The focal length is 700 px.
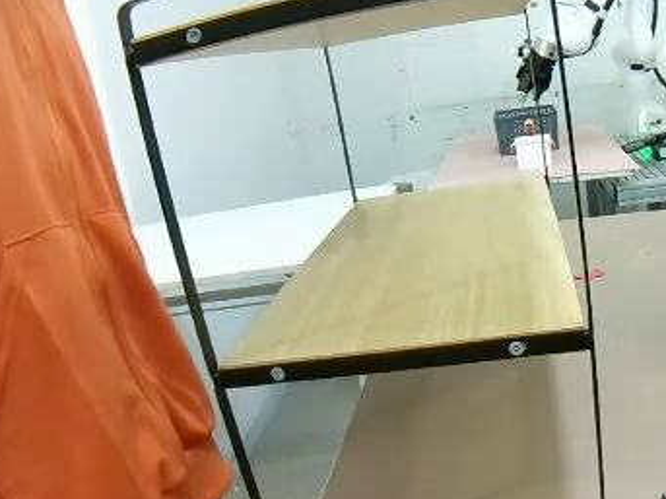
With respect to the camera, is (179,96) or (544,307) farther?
(179,96)

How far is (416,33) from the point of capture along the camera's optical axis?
139.19 inches

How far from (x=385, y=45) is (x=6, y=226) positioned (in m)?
3.276

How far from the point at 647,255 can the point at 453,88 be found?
2872 millimetres

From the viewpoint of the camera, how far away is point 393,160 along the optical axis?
3750 mm

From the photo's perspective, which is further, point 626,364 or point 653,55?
point 653,55

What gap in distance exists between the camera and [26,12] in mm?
602

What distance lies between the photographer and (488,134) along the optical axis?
8.700 feet

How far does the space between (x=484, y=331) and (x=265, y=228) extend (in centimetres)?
116.7

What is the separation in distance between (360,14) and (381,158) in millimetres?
3469

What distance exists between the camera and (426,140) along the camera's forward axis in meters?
3.696

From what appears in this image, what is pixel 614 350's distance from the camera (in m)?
0.637

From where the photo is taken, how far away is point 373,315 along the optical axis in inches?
16.02

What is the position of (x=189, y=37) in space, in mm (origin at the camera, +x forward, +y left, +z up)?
(326, 70, 102)

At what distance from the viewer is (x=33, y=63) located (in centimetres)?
59.9

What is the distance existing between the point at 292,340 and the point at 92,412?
257 mm

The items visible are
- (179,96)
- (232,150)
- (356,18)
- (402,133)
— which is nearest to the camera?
(356,18)

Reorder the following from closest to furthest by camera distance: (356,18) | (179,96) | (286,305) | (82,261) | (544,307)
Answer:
(356,18) → (544,307) → (286,305) → (82,261) → (179,96)

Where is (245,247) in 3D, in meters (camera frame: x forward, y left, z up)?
(1.376, 0.172, 0.005)

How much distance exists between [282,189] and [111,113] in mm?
1392

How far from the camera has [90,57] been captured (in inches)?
74.57

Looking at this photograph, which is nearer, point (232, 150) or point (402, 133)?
point (232, 150)

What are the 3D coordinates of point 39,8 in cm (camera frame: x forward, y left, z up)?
(63.0, 29.1, 24.0)
